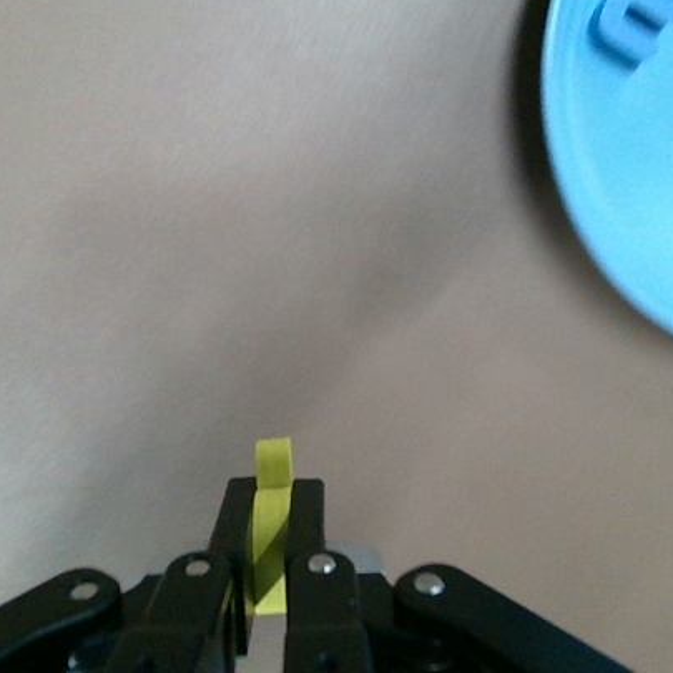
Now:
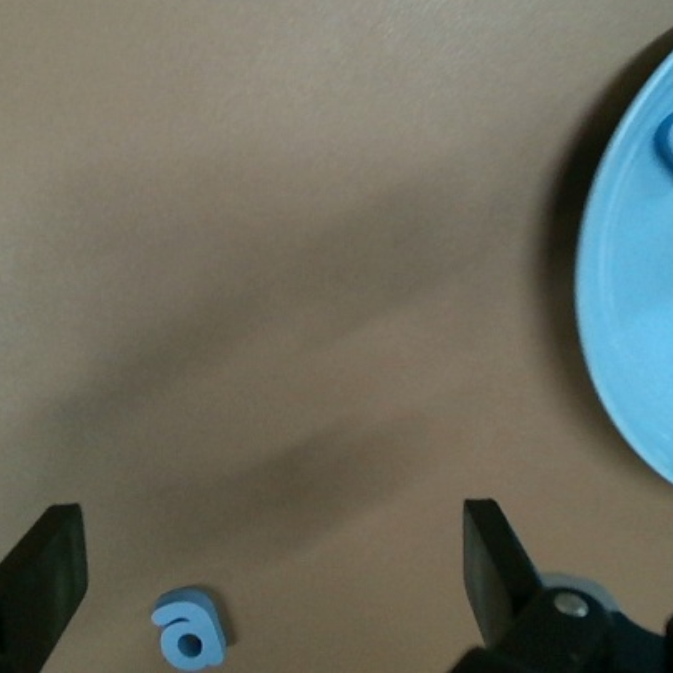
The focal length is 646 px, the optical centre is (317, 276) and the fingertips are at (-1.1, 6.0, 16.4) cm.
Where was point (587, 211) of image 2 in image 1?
[549, 128]
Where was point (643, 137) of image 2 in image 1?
[577, 36]
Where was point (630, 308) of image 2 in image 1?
[633, 203]
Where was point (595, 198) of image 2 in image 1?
[551, 110]
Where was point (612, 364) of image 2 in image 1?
[633, 261]
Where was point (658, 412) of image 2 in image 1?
out of view
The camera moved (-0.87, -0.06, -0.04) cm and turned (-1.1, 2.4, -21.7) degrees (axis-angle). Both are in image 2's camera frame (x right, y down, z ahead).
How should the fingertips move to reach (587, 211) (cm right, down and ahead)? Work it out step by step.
In image 1: (549, 128)
Lens distortion: small
With the camera's turn undone = (549, 128) rotated by (1.1, -2.4, 21.7) degrees = (560, 208)
Shift in x = 560 − 587 = -27 px
Pixels from centre = 560 − 317 = 243 px
Depth = (focal length × move right − pixels from centre × move ahead) / shift = (646 × (-0.87) − 243 × (-0.04)) / (-27) = (-562.02 − (-9.72)) / (-27) = -552.3 / (-27) = 20.5 cm
Right of the camera = (x − centre x) × depth / focal length = (587 − 317) × 20.5 / 646 = 8.6 cm
Down from the camera = (y − centre y) × depth / focal length = (211 − 276) × 20.5 / 646 = -2.1 cm
From the fingertips = (right, down, depth) − fingertips = (8.6, -2.1, 20.5) − (-1.1, 6.0, 16.4) = (9.7, -8.1, 4.1) cm
Between the fingers? no
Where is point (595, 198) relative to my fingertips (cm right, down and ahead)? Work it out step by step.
In image 1: (551, 110)
Lens distortion: small
With the camera's turn undone = (551, 110) rotated by (1.1, -2.4, 21.7) degrees = (568, 192)
Shift in x = 568 − 595 = -27 px
Pixels from centre = 568 − 317 = 251 px
Depth = (focal length × move right − pixels from centre × move ahead) / shift = (646 × (-0.87) − 251 × (-0.04)) / (-27) = (-562.02 − (-10.04)) / (-27) = -551.98 / (-27) = 20.4 cm
Right of the camera = (x − centre x) × depth / focal length = (595 − 317) × 20.4 / 646 = 8.8 cm
Down from the camera = (y − centre y) × depth / focal length = (198 − 276) × 20.4 / 646 = -2.5 cm
From the fingertips = (right, down, depth) − fingertips = (8.8, -2.5, 20.4) − (-1.1, 6.0, 16.4) = (9.9, -8.5, 4.0) cm
Between the fingers? no
